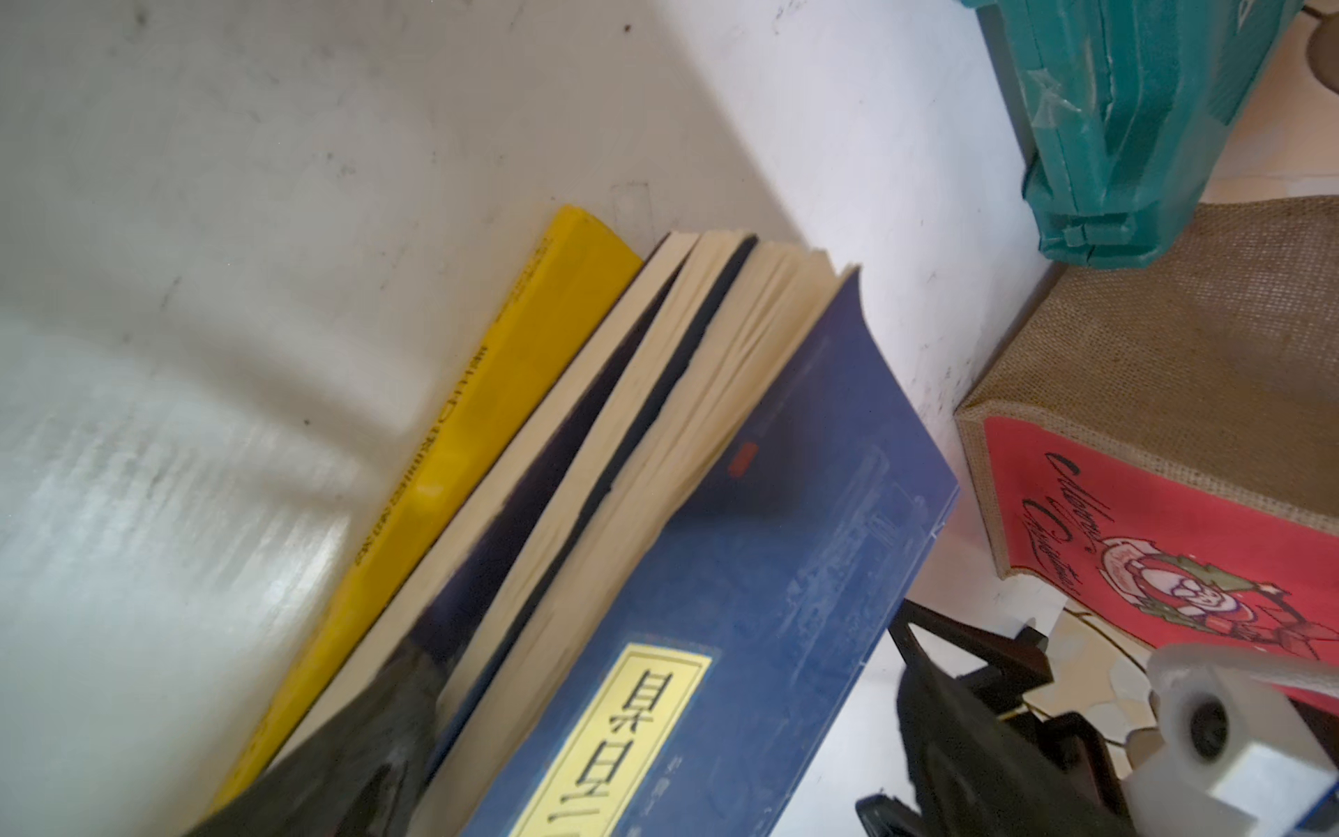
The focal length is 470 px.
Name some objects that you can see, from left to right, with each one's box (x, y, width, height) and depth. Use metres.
yellow book: [213, 206, 428, 604]; 0.114 m
blue book: [464, 276, 494, 561]; 0.102 m

